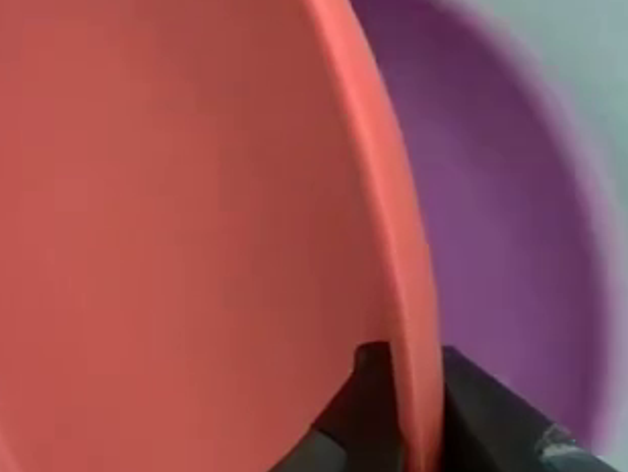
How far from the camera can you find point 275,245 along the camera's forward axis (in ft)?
0.390

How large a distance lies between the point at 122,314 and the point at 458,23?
0.438ft

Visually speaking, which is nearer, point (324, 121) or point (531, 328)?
point (324, 121)

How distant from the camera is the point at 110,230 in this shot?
14.9 cm

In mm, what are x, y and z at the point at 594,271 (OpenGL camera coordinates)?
(86, -11, -196)

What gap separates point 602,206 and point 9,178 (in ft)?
0.541

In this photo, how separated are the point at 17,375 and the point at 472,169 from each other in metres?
0.147

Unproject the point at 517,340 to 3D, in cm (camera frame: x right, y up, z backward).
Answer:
(6.6, -3.4, -20.6)

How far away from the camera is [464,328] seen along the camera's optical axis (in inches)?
8.40

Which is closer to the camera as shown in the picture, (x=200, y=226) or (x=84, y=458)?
(x=200, y=226)

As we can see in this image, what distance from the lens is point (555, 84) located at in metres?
0.197

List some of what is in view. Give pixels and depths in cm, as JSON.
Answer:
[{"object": "purple plate", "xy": [513, 192], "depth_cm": 20.7}]

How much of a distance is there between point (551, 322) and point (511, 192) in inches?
1.70

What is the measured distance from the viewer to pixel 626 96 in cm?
18.9

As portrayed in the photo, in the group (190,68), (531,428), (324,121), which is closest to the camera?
(531,428)

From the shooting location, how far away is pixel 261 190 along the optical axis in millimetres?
119

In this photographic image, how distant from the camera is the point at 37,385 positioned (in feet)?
0.558

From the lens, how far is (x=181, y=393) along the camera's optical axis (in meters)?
0.142
